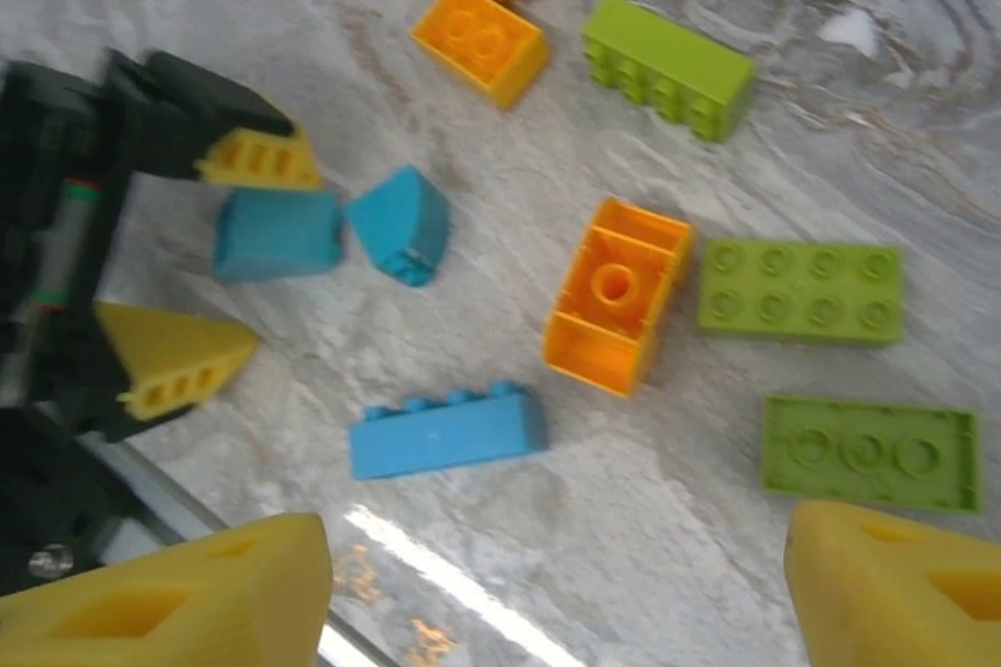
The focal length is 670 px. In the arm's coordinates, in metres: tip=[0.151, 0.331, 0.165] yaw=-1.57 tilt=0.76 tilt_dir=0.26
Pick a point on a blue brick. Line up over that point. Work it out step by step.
Blue brick: at (468, 429)
Spot straight below the gripper: (658, 502)
Gap right in the image ≈ -0.058 m
Gap up in the image ≈ 0.025 m
Image right, in the arm's axes = (cos(yaw), sin(yaw)) = (cos(-1.57), sin(-1.57)) = (0.001, -1.000)
Image up, in the arm's axes = (-sin(yaw), cos(yaw)) = (1.000, 0.001)
Move = gap right · image right + gap up · image up = -0.058 · (0.001, -1.000) + 0.025 · (1.000, 0.001) = (0.025, 0.058) m
Target = tip + move = (0.151, 0.331) + (0.025, 0.058) = (0.176, 0.389) m
Length of the move = √(0.025² + 0.058²) = 0.063 m
Already lined up (within 0.02 m)? 0.063 ≥ 0.02, so no
